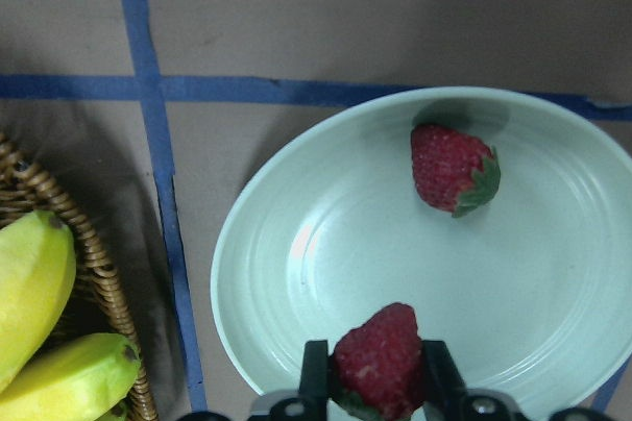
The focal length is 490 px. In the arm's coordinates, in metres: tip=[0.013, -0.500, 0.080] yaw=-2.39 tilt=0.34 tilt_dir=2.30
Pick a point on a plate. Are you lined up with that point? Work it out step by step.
Plate: pixel (538, 287)
Where the gripper would land: (377, 367)
Gap right in the picture ~ 0.079 m
Gap up in the picture ~ -0.022 m, ignoring height (the point only appears above the landing spot because of the viewpoint)
Picture right, in the arm's axes = (cos(yaw), sin(yaw)) = (cos(-2.39), sin(-2.39)) = (-0.731, -0.683)
Picture up, in the arm's axes = (-sin(yaw), cos(yaw)) = (0.683, -0.731)
Move = gap right * picture right + gap up * picture up = 0.079 * (-0.731, -0.683) + (-0.022) * (0.683, -0.731) = (-0.073, -0.038) m
Goal = tip + move = (0.013, -0.500) + (-0.073, -0.038) = (-0.060, -0.538) m
Distance to move = sqrt((-0.073)**2 + (-0.038)**2) = 0.082 m
Lined up (within 0.02 m)? 0.082 >= 0.02, so no
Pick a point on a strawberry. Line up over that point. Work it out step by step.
Strawberry: pixel (455, 167)
Where the gripper would land: (377, 367)
Gap right in the picture ~ 0.029 m
Gap up in the picture ~ 0.048 m
Picture right, in the arm's axes = (cos(yaw), sin(yaw)) = (cos(-2.39), sin(-2.39)) = (-0.731, -0.683)
Picture up, in the arm's axes = (-sin(yaw), cos(yaw)) = (0.683, -0.731)
Move = gap right * picture right + gap up * picture up = 0.029 * (-0.731, -0.683) + 0.048 * (0.683, -0.731) = (0.012, -0.055) m
Goal = tip + move = (0.013, -0.500) + (0.012, -0.055) = (0.025, -0.555) m
Distance to move = sqrt(0.012**2 + (-0.055)**2) = 0.056 m
Lined up before the move (within 0.02 m)? 0.056 >= 0.02, so no
